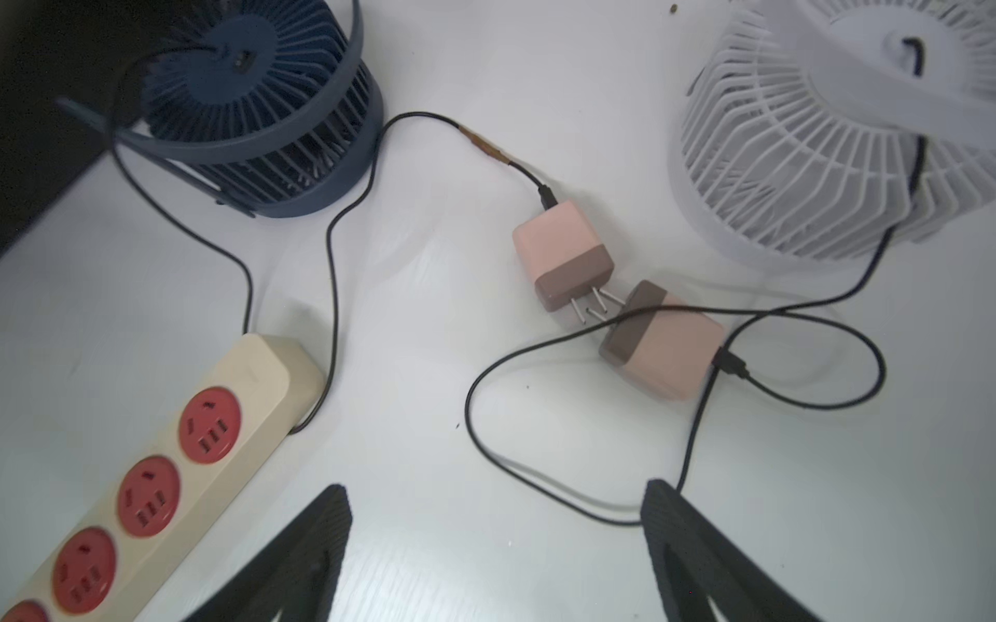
**Question:** In the approach direction, what's the distance between the fingertips and the power strip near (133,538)?
**Answer:** about 2.0 inches

**Question:** Work out where to send the fingers, relative to themselves, to reach the white fan.
**Answer:** 5.2 inches right / 3.6 inches up / 4.0 inches forward

**Question:** Is it a move to the right to line the TCP up with the power strip? Reply YES or NO.
**Answer:** NO

**Question:** In the eye-in-hand camera, how far vertically is the power strip from the gripper's approach line?
**Answer:** 3.9 inches down

